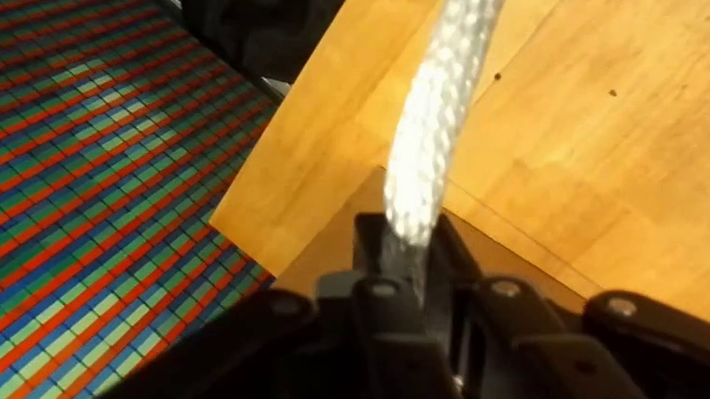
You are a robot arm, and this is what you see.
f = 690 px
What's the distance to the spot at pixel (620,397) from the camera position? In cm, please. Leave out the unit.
9.7
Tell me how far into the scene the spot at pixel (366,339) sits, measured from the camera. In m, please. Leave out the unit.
0.108
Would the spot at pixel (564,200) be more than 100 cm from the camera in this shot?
no
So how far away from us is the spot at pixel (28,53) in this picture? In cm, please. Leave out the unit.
115.2
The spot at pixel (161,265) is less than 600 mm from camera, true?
no
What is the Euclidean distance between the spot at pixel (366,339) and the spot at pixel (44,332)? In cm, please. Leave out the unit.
85.2
